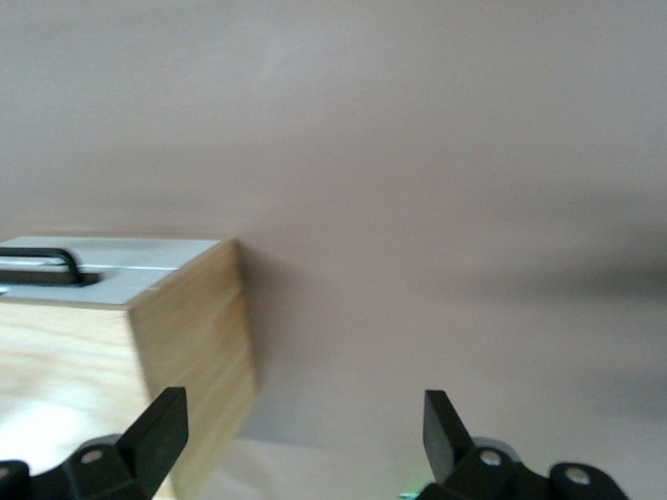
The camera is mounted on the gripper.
What's the distance to the handle from the camera position (cm)? A rough figure will do.
=> ~40 centimeters.
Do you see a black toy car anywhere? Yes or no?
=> No.
